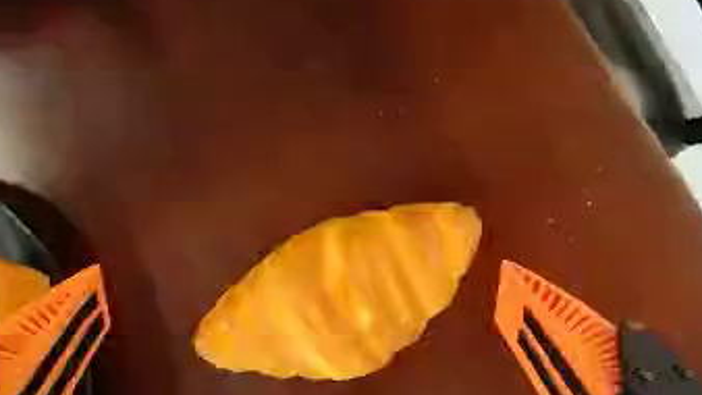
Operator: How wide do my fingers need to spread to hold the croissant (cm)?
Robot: approx. 6.5 centimeters
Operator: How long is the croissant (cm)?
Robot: approx. 12.4 centimeters
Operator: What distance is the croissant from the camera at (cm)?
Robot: approx. 20.9 centimeters
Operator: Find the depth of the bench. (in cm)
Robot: approx. 27.0 centimeters
